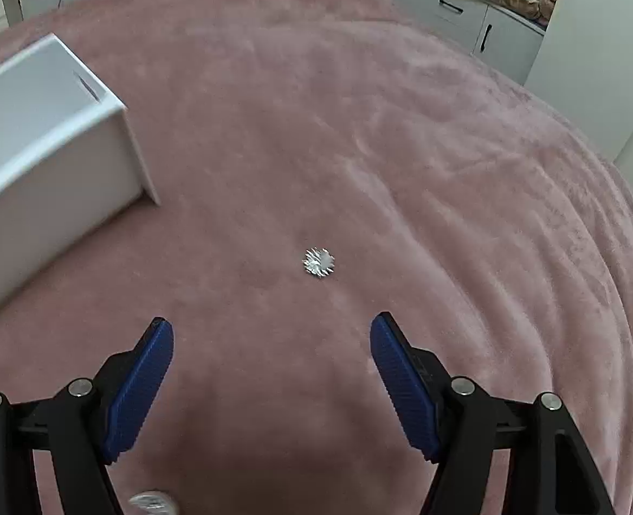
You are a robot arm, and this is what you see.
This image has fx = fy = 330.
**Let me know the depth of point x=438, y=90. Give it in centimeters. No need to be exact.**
roughly 37 cm

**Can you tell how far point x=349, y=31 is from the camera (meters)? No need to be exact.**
roughly 0.42 m

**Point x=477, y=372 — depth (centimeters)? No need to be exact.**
roughly 19 cm

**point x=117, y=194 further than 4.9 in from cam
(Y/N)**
Y

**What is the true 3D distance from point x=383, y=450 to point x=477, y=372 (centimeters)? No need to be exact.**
roughly 8 cm

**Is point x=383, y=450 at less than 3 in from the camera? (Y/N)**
N

